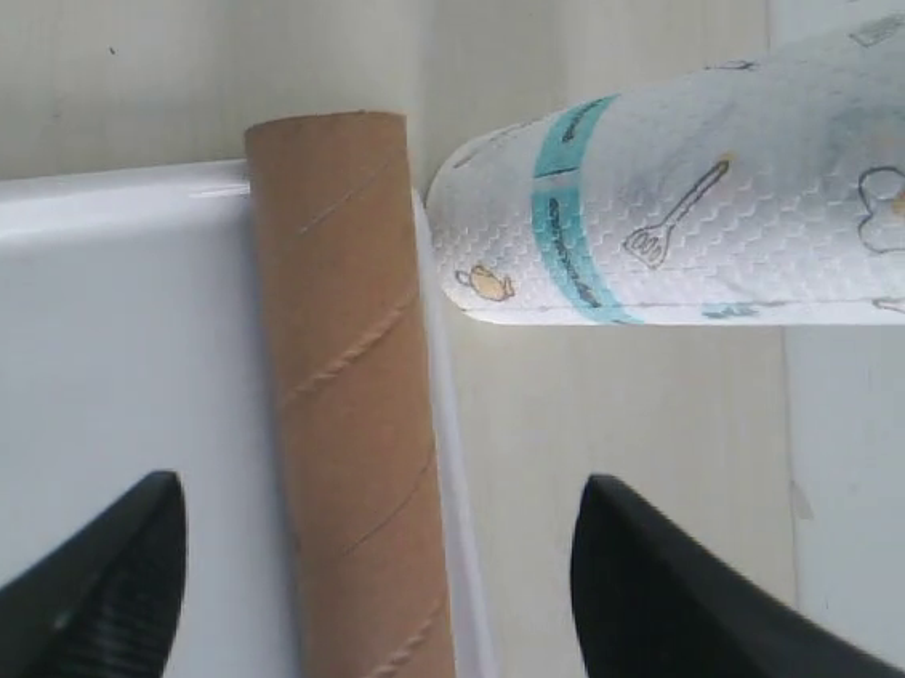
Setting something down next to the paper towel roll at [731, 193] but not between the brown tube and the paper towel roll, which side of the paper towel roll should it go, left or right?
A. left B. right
B.
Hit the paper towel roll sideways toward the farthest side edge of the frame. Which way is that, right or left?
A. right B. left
B.
